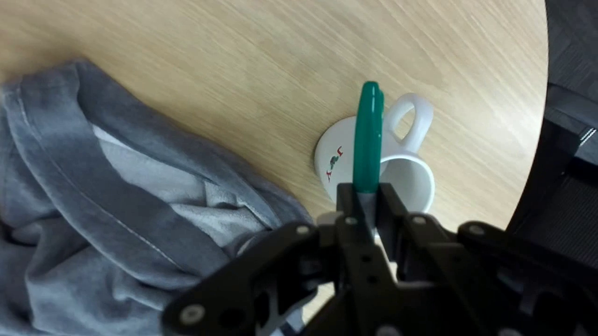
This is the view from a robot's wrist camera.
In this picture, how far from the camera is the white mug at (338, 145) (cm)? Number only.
35.5
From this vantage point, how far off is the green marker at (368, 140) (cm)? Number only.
16.1
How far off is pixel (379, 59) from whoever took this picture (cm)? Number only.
36.5
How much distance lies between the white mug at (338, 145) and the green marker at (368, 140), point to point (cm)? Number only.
19.5
